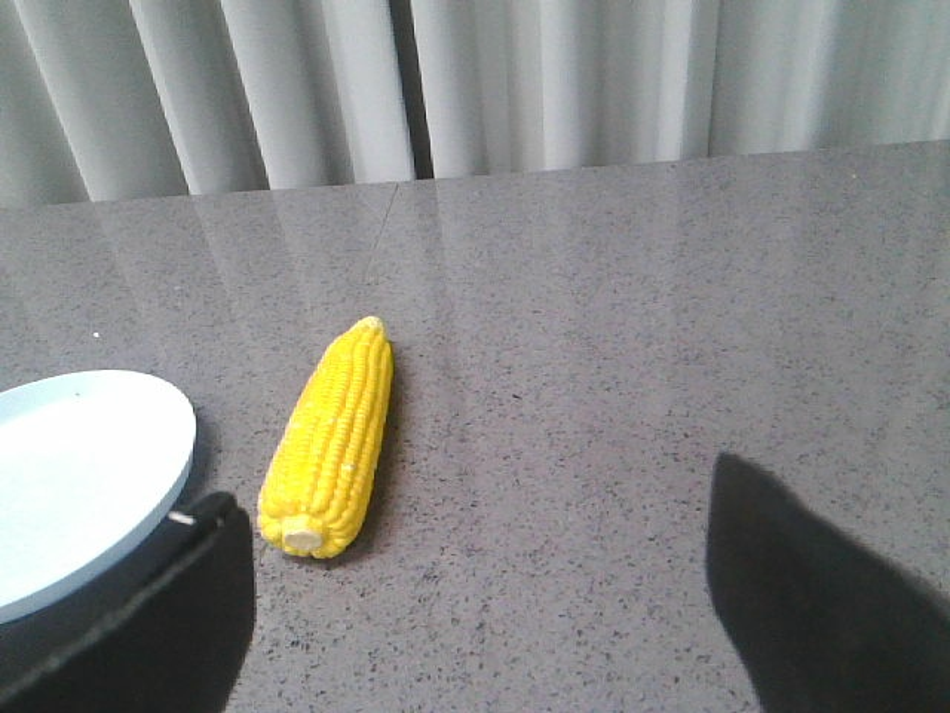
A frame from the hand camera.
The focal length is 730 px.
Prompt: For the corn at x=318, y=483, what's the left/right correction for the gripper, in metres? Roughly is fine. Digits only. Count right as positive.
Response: -0.07

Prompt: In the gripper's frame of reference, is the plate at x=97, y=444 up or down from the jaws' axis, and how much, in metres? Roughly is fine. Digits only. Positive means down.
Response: 0.14

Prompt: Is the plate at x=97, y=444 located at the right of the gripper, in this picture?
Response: no

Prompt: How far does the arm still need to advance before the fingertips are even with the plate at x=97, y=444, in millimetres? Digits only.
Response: 287

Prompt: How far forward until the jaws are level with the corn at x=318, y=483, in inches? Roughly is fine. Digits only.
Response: 8

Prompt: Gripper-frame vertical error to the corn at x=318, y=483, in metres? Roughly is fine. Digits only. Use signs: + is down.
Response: 0.11

